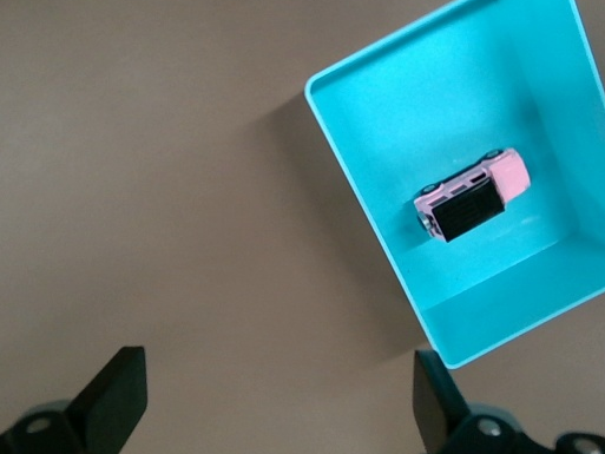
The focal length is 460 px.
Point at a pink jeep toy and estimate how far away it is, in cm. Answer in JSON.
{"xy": [454, 204], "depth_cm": 47.2}
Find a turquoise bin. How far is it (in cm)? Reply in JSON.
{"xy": [493, 71], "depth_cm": 49.3}
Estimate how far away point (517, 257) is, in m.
0.549
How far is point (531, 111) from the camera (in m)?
0.507
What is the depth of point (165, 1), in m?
0.450
